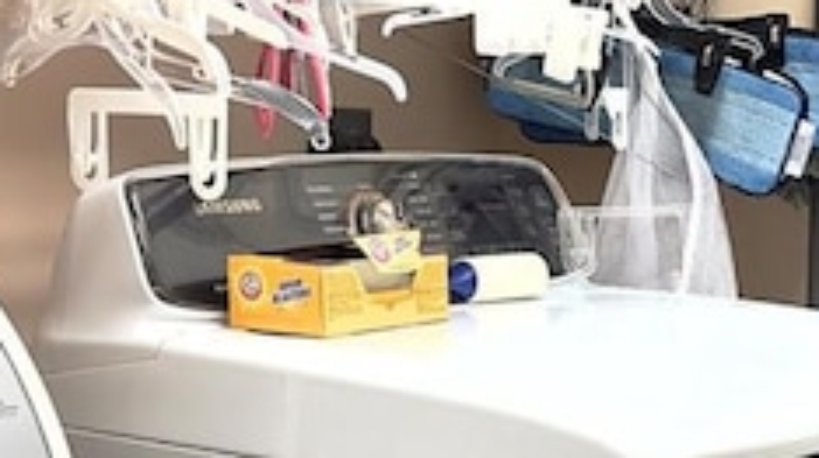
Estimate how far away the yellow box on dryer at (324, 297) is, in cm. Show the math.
Edge pixels: (225, 297), (450, 298)
Actual span ~ 19.9 cm
Span in pixels = sqrt((450 - 225)**2 + (298 - 297)**2) = 225 px
Focal length ~ 2420 px
Depth = focal length * actual span / span in pixels = 2420 * 19.9 / 225 = 214.0 cm
